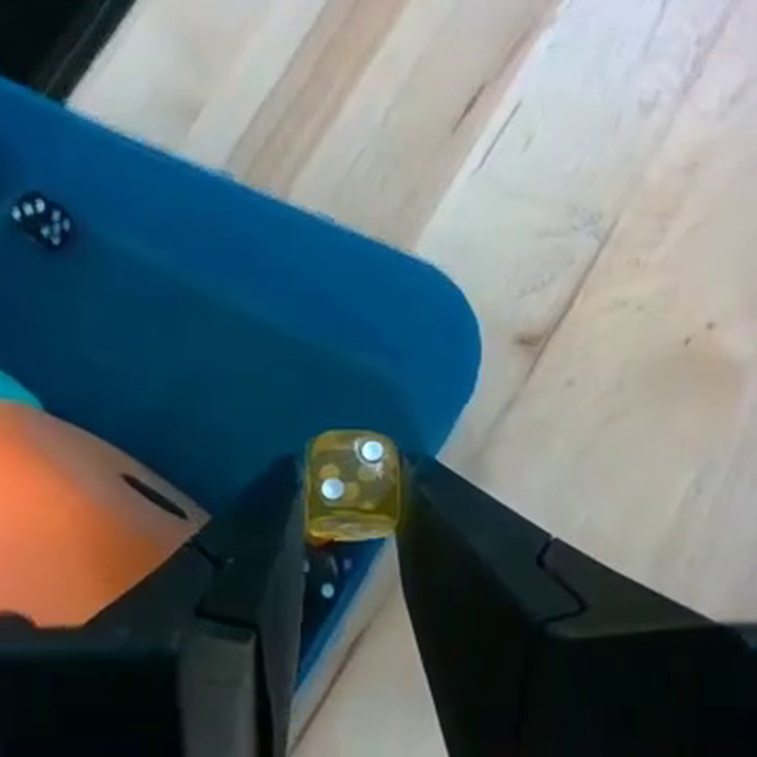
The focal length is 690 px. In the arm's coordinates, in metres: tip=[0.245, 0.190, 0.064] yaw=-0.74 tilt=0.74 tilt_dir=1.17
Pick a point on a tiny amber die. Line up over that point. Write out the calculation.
Tiny amber die: at (354, 463)
Spot straight below the gripper: (362, 491)
Offset right in the image ≈ 0.002 m
Offset up in the image ≈ 0.003 m
Image right, in the arm's axes = (cos(yaw), sin(yaw)) = (cos(-0.74), sin(-0.74)) = (0.738, -0.674)
Image up, in the arm's axes = (-sin(yaw), cos(yaw)) = (0.674, 0.738)
Move = offset right · image right + offset up · image up = 0.002 · (0.738, -0.674) + 0.003 · (0.674, 0.738) = (0.003, 0.001) m
New position = tip + move = (0.245, 0.190) + (0.003, 0.001) = (0.248, 0.191) m
Distance to move = √(0.003² + 0.001²) = 0.003 m
Already lined up (within 0.02 m)? 0.003 < 0.02, so yes
